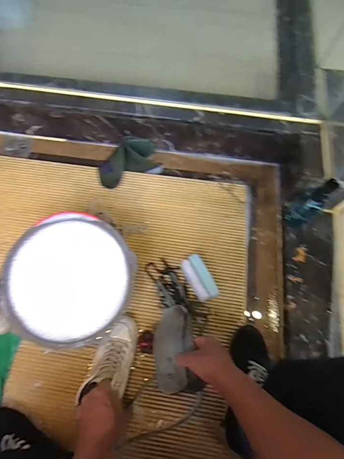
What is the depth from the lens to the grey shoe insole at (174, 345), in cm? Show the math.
Edges: (166, 308), (181, 391)
Actual size across the view: about 18.5 cm
Size in the image = sqrt((181 - 166)^2 + (391 - 308)^2) = 84 px
Focal length: about 300 px
Depth = focal length * actual size / size in the image = 300 * 18.5 / 84 = 66.1 cm
